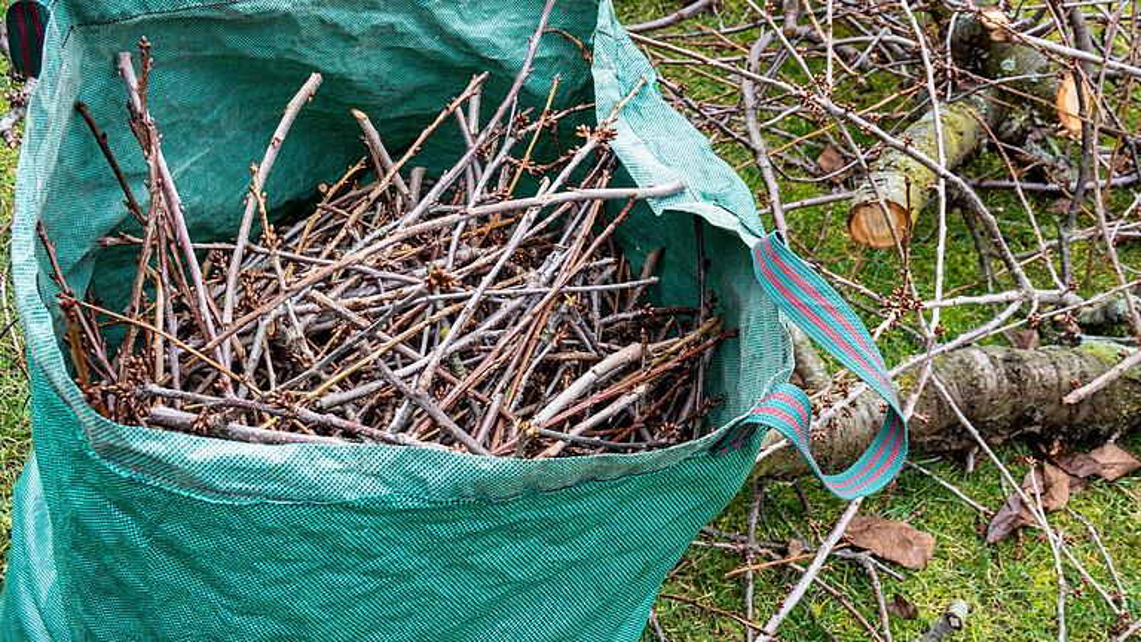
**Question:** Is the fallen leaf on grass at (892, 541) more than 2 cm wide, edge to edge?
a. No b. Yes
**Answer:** b

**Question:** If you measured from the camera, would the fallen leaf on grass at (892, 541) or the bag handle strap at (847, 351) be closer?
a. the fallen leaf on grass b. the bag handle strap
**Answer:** b

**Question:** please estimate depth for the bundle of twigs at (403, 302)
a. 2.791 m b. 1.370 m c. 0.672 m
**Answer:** b

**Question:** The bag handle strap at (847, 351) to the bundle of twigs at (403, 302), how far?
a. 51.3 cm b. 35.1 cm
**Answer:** b

